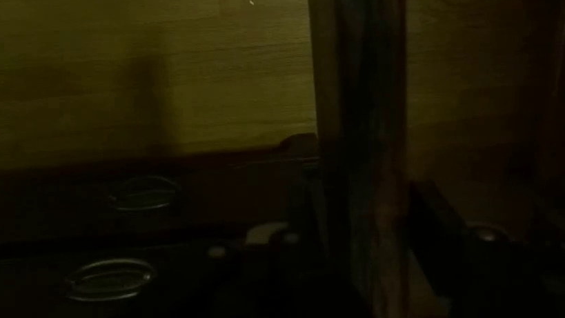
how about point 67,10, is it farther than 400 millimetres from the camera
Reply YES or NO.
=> YES.
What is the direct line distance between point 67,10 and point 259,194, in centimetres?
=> 48.2 centimetres.
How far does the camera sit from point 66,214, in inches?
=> 27.1 inches.
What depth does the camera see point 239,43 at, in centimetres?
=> 89.8 centimetres.
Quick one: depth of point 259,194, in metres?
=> 0.705 metres.
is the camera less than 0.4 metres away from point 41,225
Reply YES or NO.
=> NO.
